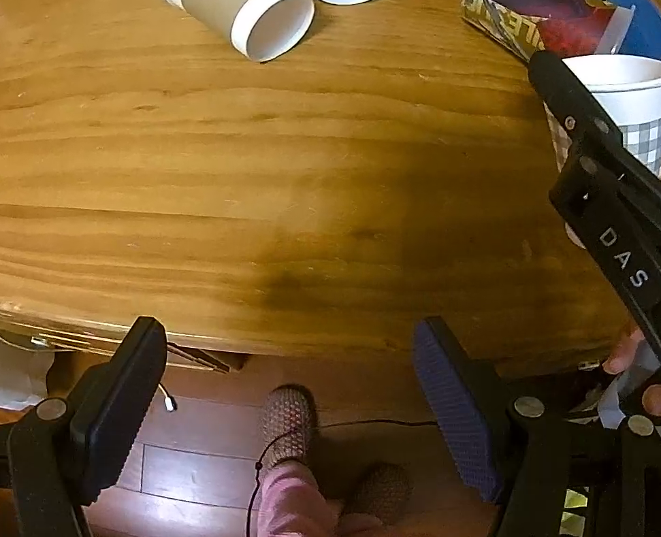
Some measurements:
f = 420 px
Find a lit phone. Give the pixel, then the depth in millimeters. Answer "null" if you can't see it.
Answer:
null
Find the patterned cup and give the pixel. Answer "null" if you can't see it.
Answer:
(537, 8)
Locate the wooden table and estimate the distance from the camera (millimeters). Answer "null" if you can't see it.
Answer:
(120, 154), 205 mm
